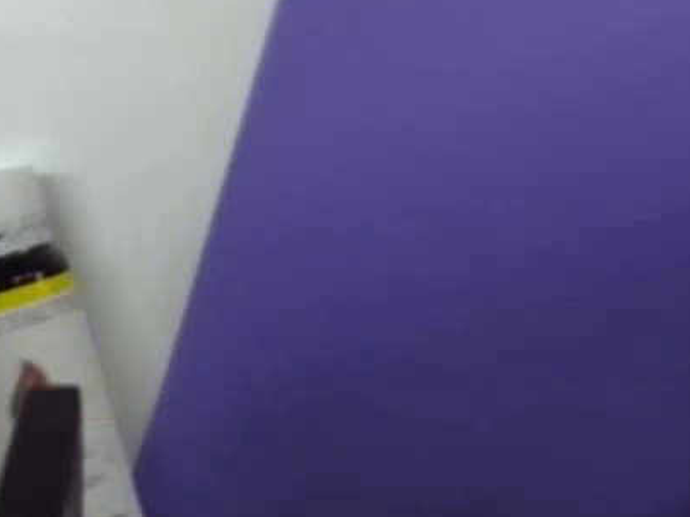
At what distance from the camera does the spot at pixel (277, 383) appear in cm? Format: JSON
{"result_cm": 22.5}
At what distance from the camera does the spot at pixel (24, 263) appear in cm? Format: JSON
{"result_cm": 21.2}
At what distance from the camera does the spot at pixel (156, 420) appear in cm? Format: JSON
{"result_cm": 22.4}
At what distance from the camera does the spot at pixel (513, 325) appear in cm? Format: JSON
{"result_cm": 22.8}
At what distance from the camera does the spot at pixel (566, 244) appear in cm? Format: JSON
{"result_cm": 22.8}
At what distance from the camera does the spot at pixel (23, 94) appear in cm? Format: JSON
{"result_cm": 21.6}
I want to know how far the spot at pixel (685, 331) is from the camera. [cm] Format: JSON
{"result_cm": 23.1}
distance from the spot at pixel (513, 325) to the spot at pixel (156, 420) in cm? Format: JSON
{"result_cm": 6.6}
